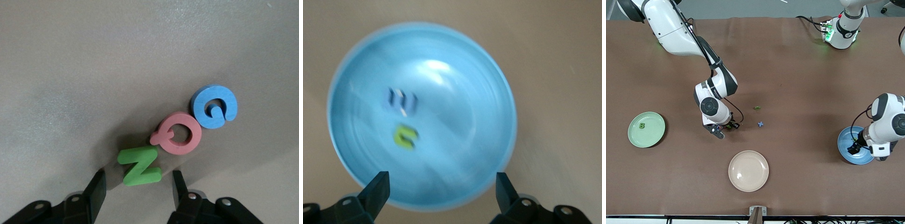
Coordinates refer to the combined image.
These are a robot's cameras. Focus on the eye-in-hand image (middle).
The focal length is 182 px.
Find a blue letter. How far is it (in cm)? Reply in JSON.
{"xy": [400, 100], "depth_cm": 20.5}
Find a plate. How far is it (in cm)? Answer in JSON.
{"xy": [457, 139], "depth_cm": 21.4}
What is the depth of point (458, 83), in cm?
20.2
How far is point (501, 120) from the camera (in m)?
0.20
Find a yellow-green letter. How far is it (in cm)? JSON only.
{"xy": [399, 137], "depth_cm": 20.9}
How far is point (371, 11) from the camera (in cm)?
19.6
